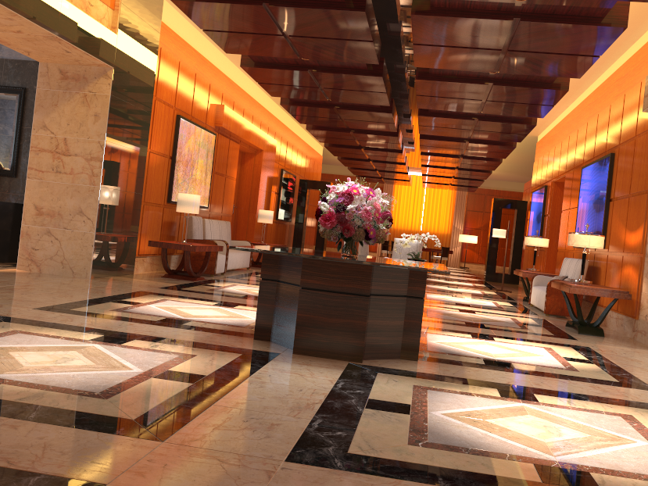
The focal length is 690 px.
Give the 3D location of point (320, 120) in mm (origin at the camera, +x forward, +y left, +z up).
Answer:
(14693, 66, 2605)

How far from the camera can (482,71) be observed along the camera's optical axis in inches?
361

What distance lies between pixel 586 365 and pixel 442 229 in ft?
86.2

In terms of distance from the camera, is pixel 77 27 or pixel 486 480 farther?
pixel 77 27

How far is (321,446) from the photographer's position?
118 inches

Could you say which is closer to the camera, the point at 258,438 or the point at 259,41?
the point at 258,438

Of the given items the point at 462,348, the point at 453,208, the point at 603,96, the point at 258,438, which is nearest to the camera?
the point at 258,438

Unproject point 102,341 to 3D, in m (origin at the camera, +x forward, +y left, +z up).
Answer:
(4.84, 1.54, -0.68)

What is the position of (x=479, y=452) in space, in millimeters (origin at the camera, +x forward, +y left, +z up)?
(3163, -707, -949)

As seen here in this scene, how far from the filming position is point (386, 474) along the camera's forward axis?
2726mm

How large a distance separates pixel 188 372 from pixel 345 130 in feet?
40.7

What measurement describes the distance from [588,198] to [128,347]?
915 cm

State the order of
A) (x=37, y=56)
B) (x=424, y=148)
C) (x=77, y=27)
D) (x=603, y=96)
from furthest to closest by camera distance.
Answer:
(x=424, y=148) > (x=603, y=96) > (x=37, y=56) > (x=77, y=27)

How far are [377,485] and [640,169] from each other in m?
7.77

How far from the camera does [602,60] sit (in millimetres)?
11162

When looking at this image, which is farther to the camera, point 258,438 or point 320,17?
point 320,17

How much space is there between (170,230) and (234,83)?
4.15m

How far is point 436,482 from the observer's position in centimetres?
270

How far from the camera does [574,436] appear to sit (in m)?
3.62

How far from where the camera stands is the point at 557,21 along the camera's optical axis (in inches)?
275

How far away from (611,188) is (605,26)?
403cm

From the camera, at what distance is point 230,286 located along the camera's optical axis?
10.0m

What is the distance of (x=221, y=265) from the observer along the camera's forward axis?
11602mm
